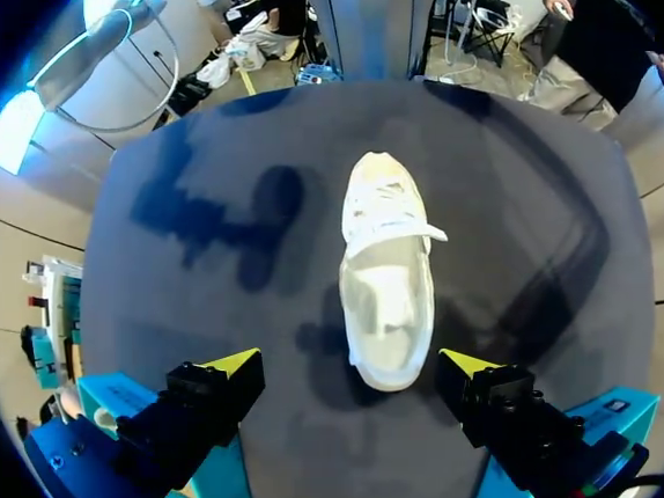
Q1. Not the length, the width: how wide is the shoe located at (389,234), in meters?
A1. 0.079 meters or so.

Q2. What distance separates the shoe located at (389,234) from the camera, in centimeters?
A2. The camera is 16.3 centimeters from the shoe located at (389,234).

